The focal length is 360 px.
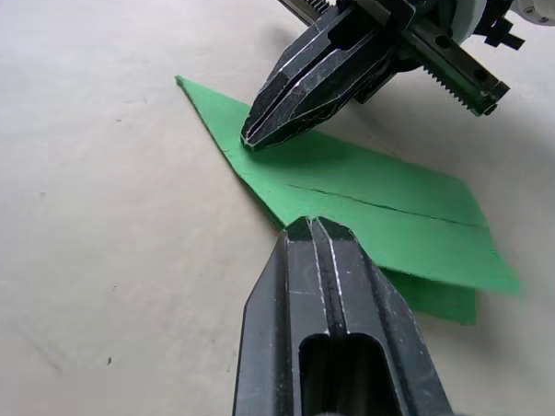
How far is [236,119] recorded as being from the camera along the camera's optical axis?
0.153 m

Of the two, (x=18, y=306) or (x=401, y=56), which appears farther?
(x=401, y=56)

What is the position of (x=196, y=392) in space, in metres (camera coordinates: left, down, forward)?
(0.022, 0.050, 0.099)

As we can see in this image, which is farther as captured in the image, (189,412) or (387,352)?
(189,412)

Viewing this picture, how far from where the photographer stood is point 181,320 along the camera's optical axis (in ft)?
0.350

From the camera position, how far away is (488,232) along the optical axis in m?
0.161

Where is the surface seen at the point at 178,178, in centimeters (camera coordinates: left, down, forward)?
(3.6, -1.1, 13.1)

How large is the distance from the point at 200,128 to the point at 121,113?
30mm

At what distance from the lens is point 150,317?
105mm

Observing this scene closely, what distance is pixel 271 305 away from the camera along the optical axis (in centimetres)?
6.4

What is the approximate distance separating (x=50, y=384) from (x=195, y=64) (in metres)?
0.134

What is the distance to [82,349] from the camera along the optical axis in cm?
9.7

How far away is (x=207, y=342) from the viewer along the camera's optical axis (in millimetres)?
106

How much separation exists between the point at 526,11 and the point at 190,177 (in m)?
0.208

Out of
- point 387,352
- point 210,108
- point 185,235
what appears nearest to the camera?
point 387,352

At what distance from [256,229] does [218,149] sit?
0.037 m

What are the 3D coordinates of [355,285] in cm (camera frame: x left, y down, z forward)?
(-1.4, 1.4, 6.6)

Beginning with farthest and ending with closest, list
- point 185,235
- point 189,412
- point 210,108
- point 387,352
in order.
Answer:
1. point 210,108
2. point 185,235
3. point 189,412
4. point 387,352

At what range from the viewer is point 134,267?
11.1cm

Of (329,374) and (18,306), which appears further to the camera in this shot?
(18,306)

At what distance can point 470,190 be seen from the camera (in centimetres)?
17.7

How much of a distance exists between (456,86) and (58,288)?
0.156m

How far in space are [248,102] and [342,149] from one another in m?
0.047
